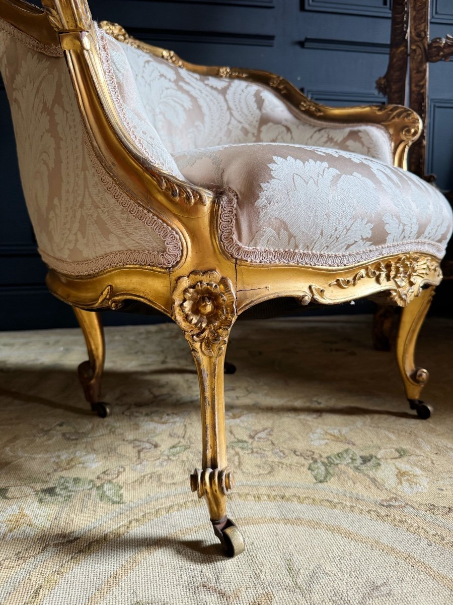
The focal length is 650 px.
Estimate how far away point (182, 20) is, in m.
1.802
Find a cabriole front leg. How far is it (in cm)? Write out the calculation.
Pixel: (209, 353)
Edge pixels: (202, 273), (229, 553)
Apparent size = sqrt((229 - 202)^2 + (553 - 273)^2) = 281 px
True size: about 34.0 cm
Distance from the camera = focal length * true size / apparent size = 650 * 34.0 / 281 = 78.6 cm
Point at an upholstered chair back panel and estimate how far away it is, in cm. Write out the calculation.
Pixel: (223, 109)
Edge pixels: (105, 63), (390, 155)
Apparent size = sqrt((390 - 105)^2 + (155 - 63)^2) = 299 px
True size: about 55.9 cm
Distance from the camera = focal length * true size / apparent size = 650 * 55.9 / 299 = 121.5 cm
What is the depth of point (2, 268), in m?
1.827
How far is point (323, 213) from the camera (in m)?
0.827
